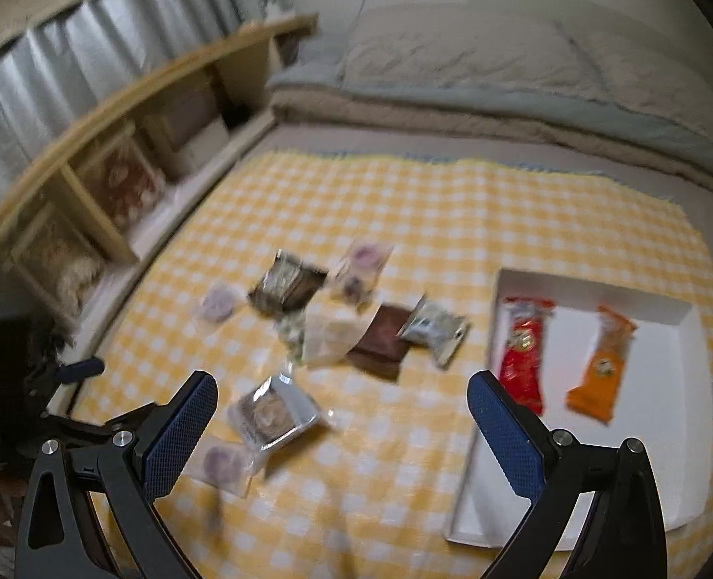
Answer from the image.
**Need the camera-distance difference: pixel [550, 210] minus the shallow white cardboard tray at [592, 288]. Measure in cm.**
11.8

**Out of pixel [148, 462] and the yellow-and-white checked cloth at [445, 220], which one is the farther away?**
yellow-and-white checked cloth at [445, 220]

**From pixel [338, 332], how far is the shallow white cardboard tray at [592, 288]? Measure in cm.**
29.7

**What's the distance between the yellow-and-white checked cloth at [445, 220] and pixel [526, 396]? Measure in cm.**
27.0

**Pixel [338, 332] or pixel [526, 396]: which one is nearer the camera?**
pixel [526, 396]

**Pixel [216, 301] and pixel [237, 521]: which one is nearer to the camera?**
pixel [237, 521]

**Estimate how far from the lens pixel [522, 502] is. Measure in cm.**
18.8

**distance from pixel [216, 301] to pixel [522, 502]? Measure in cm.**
42.8

